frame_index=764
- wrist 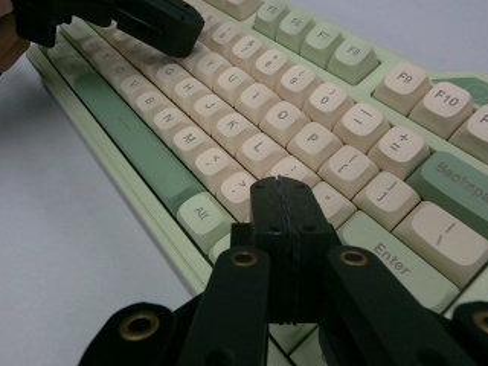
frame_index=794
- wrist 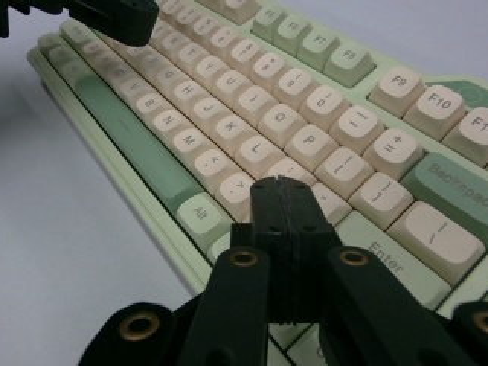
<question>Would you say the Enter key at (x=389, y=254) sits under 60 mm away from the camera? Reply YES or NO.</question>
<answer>NO</answer>
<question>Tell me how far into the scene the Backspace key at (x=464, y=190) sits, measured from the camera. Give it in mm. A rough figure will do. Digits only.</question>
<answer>116</answer>
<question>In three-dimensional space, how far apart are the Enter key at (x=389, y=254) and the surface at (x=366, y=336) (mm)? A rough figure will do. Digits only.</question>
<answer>69</answer>
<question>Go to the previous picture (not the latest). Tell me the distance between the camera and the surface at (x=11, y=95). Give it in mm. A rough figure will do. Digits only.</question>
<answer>251</answer>
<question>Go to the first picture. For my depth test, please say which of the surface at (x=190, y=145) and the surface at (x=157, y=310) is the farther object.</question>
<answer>surface at (x=190, y=145)</answer>
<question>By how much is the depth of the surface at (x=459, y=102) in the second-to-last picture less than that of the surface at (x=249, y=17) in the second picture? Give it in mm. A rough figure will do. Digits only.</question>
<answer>76</answer>
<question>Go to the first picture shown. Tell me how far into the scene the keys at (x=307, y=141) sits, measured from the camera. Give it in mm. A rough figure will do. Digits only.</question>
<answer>141</answer>
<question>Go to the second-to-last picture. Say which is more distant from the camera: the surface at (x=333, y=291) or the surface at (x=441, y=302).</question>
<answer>surface at (x=441, y=302)</answer>
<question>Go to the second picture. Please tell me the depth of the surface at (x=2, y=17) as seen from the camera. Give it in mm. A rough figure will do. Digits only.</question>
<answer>164</answer>
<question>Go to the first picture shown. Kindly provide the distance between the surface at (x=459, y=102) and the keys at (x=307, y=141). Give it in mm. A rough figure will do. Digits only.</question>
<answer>60</answer>
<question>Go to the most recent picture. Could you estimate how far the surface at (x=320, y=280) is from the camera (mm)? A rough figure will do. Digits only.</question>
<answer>76</answer>
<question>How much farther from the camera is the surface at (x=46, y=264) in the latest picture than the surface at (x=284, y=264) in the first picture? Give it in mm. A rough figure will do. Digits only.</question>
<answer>96</answer>
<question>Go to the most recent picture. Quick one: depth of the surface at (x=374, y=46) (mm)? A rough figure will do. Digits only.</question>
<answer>212</answer>
